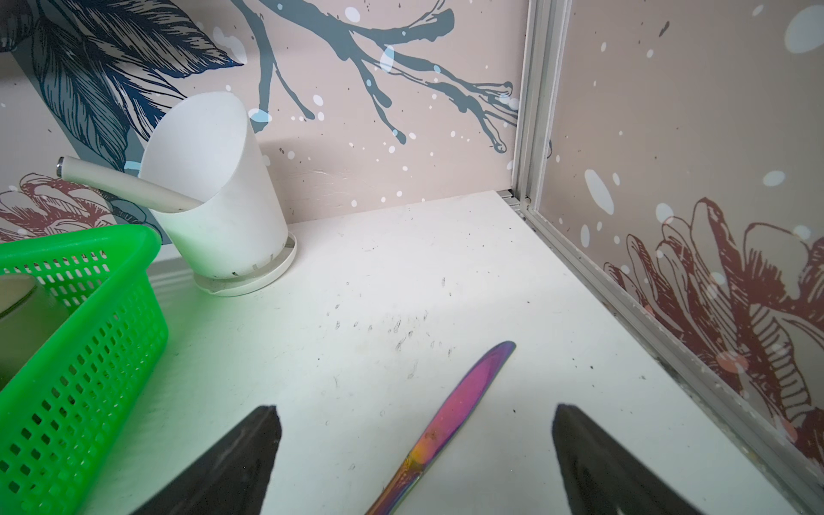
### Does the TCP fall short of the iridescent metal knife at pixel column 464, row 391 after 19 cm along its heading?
Nope

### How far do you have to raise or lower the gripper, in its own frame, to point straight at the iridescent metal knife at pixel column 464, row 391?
10.0 cm down

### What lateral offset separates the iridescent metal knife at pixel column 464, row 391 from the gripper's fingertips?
3.9 cm right

